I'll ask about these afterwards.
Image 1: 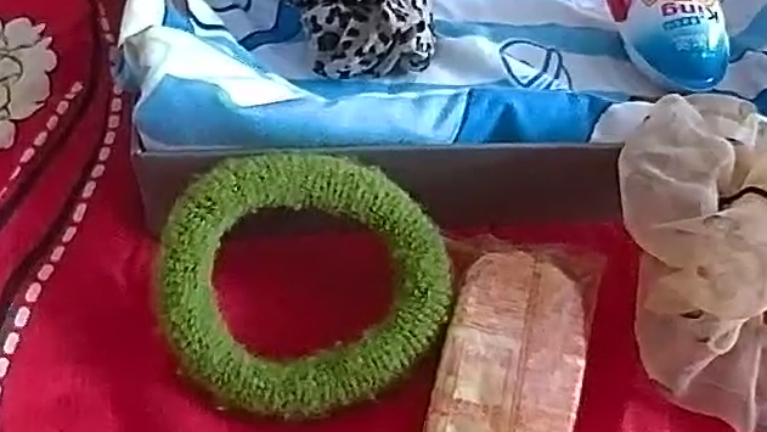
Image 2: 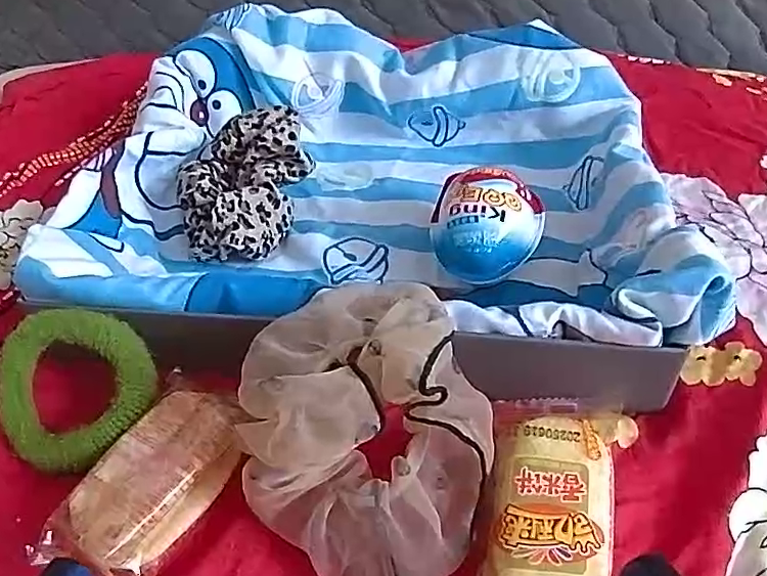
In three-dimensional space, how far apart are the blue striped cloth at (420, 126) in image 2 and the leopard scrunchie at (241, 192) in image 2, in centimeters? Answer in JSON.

{"estimate_cm": 14}

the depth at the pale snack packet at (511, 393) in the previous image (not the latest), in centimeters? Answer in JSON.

{"estimate_cm": 18}

